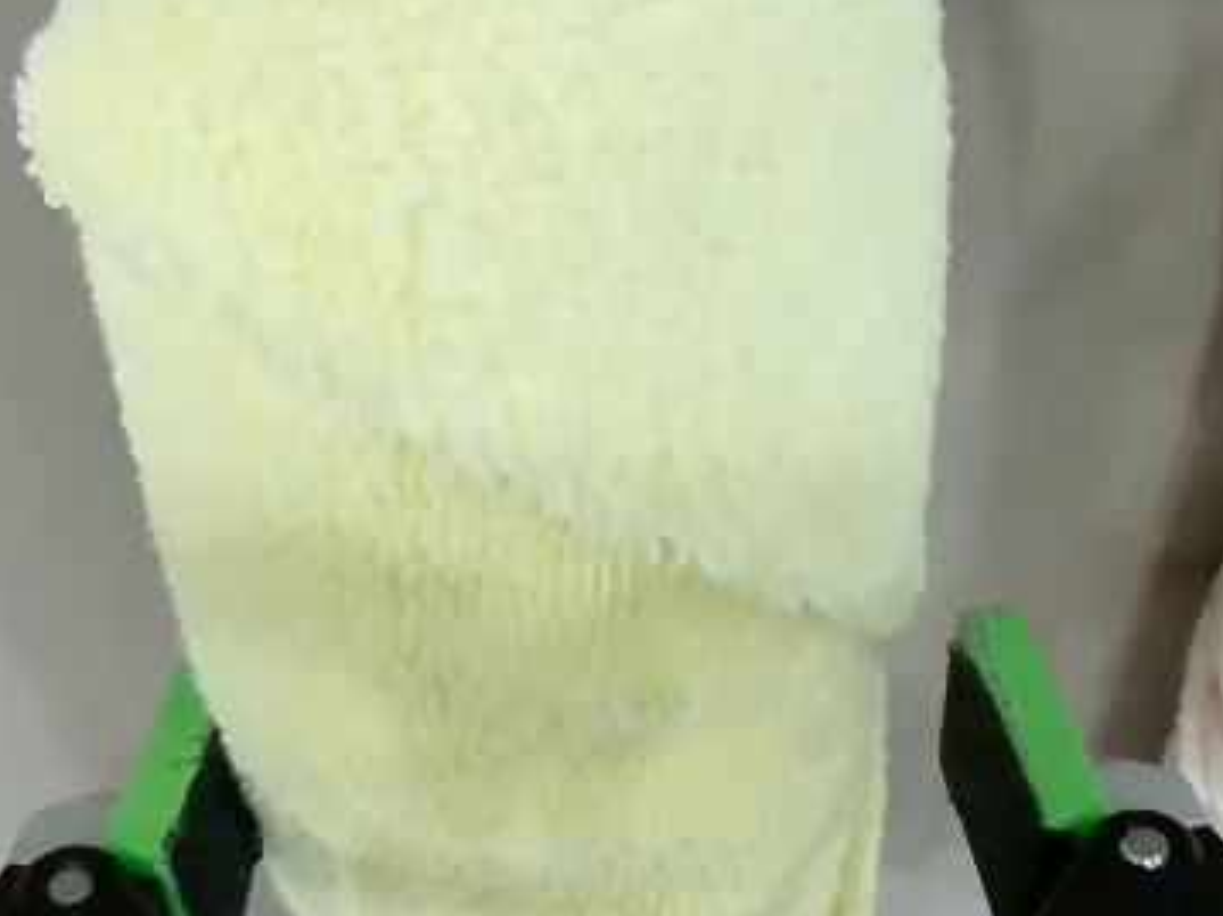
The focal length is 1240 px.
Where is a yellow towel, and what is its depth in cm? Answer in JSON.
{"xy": [497, 169], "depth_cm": 8.0}
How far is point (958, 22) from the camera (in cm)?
15.6
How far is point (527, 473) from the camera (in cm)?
8.7
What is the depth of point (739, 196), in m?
0.08
